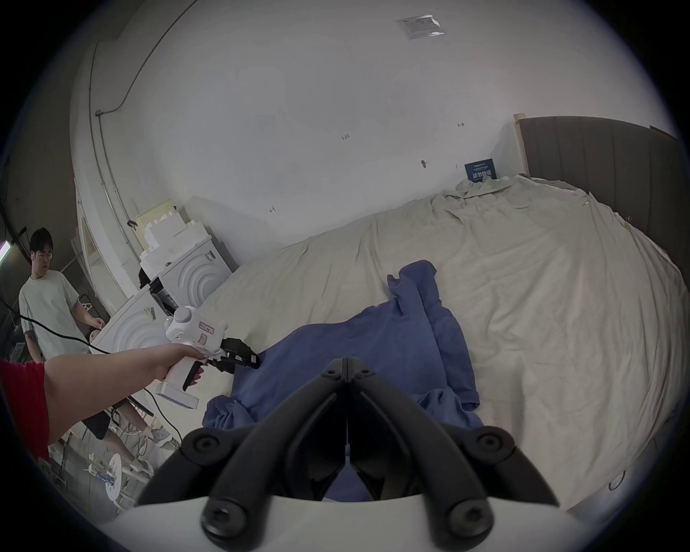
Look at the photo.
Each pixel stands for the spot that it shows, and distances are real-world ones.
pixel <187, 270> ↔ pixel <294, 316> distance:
115.0 centimetres
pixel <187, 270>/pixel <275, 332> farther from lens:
Pixel <187, 270>
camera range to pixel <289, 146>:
101.8 centimetres
